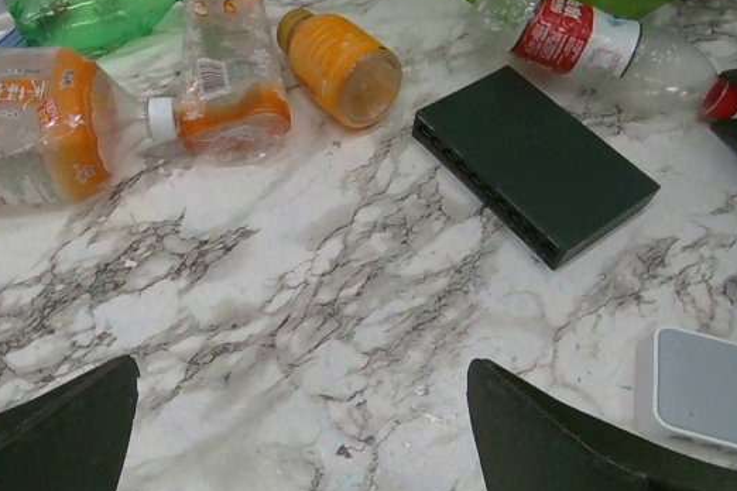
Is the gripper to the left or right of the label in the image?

left

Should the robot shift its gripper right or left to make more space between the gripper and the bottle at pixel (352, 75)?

left

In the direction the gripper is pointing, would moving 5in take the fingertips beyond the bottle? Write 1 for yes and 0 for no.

0

